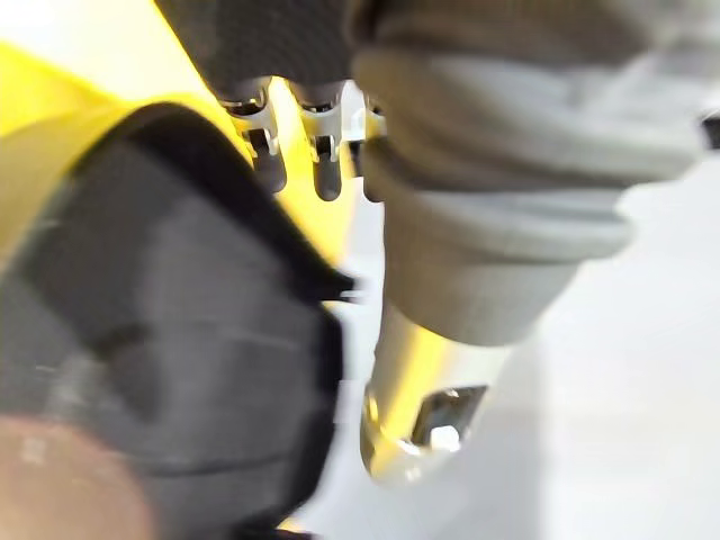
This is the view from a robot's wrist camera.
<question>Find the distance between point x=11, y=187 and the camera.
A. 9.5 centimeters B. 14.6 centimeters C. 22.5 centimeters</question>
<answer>A.</answer>
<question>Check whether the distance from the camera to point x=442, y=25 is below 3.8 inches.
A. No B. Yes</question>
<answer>B.</answer>
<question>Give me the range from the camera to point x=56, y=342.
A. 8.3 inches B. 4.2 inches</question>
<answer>B.</answer>
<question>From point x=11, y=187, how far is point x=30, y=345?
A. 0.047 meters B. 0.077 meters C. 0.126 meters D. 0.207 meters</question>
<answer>A.</answer>
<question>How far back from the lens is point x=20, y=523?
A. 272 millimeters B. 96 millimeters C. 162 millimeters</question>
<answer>B.</answer>
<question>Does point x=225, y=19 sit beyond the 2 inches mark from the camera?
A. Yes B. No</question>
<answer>A.</answer>
